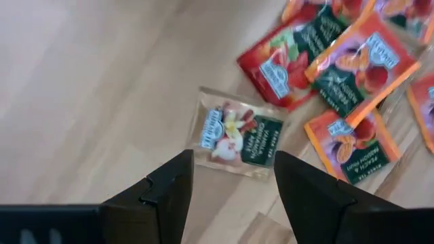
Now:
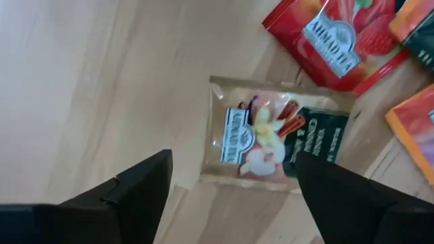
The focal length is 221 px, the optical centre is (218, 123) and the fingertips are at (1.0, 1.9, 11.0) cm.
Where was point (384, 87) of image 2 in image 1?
[304, 109]
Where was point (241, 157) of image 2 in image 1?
[213, 144]
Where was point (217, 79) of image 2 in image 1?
[205, 89]
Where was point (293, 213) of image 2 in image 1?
[244, 192]
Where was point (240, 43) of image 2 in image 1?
[221, 69]
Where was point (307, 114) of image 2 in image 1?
[258, 119]
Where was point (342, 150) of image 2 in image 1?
[279, 146]
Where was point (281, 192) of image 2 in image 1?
[237, 174]
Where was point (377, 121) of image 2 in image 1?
[299, 130]
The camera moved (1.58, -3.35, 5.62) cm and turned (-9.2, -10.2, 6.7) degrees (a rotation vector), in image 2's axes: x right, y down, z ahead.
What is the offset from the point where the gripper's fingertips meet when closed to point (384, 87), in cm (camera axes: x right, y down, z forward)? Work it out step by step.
Match in image 1: (304, 109)
Lens distortion: small, but the parallax is too slight for a reliable depth
Depth by eye ≈ 11.5 cm
Right of the camera ≈ 8.8 cm
Down from the camera ≈ -1.9 cm
Offset = (right, down, depth) − fingertips = (8.8, -1.9, 11.5) − (1.0, 1.9, 11.0) = (7.8, -3.8, 0.5) cm
If I closed now, would that point be between the fingertips? no
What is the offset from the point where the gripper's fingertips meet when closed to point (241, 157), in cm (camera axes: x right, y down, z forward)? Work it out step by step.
Match in image 1: (213, 144)
Lens distortion: small
Without the rotation = (213, 144) rotated by (9.2, 10.2, -6.7) degrees = (253, 107)
Parallax in y = 107 − 157 = -50 px
Pixels from centre = 107 − 123 = -16 px
Depth = (focal length × move down − pixels from centre × move ahead) / parallax = (221 × (-3.35) − (-16) × 5.62) / (-50) = (-740.35 − (-89.92)) / (-50) = -650.43 / (-50) = 13.0 cm
Right of the camera = (x − centre x) × depth / focal length = (241 − 218) × 13.0 / 221 = 1.4 cm
Down from the camera = (y − centre y) × depth / focal length = (157 − 123) × 13.0 / 221 = 2.0 cm
Offset = (right, down, depth) − fingertips = (1.4, 2.0, 13.0) − (1.0, 1.9, 11.0) = (0.4, 0.1, 2.0) cm
If I closed now, would that point be between the fingertips? no
